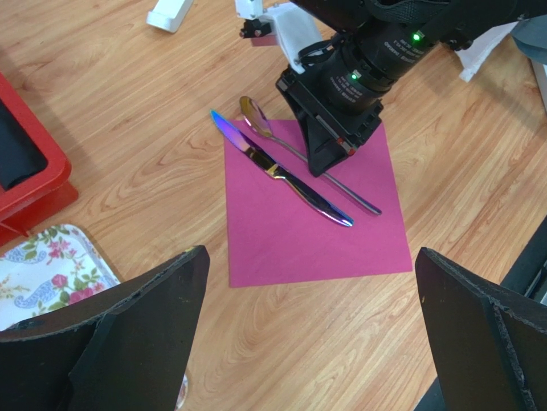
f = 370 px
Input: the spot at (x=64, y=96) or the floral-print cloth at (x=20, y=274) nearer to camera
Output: The floral-print cloth at (x=20, y=274).
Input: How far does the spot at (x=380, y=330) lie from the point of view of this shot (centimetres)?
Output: 37.8 cm.
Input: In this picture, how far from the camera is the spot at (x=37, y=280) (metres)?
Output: 0.376 m.
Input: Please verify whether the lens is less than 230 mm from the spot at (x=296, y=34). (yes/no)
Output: No.
